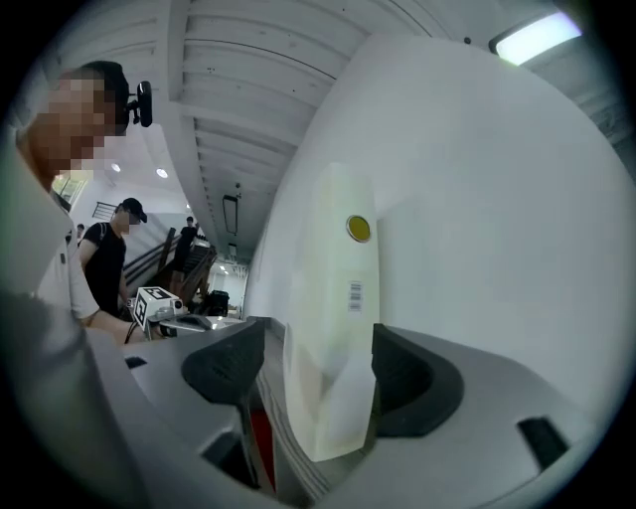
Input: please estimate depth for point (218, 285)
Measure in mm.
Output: 4986 mm
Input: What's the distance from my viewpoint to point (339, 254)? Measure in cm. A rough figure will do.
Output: 12 cm
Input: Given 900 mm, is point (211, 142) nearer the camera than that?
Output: no
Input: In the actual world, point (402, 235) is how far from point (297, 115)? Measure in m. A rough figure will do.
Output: 1.49 m
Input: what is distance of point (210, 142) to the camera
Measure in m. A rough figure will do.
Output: 1.26 m
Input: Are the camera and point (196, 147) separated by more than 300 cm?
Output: no
